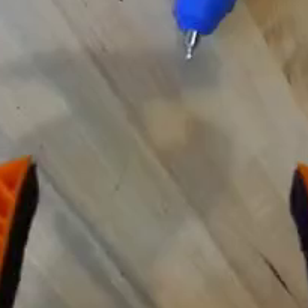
depth of point [226, 218]
Round it. Answer in a sentence.
The range from the camera to point [226, 218] is 0.52m.
Compute the norm of the vector from point [79, 206] to point [123, 207]. Round it. Answer in a sentence.
The distance of point [79, 206] from point [123, 207] is about 0.04m.
Estimate how far point [272, 248] lies from point [140, 50] in the physical scene. Round it. Answer in a sentence.
Between point [140, 50] and point [272, 248], the distance is 0.23m.
